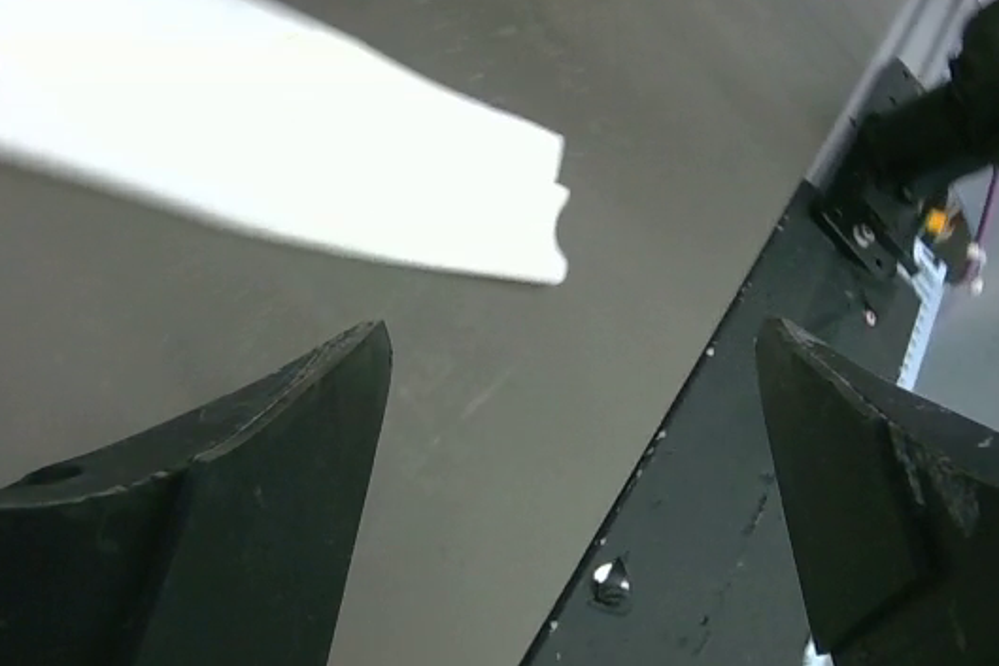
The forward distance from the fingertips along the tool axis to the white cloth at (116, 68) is 12.7 centimetres.
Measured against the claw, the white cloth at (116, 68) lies left.
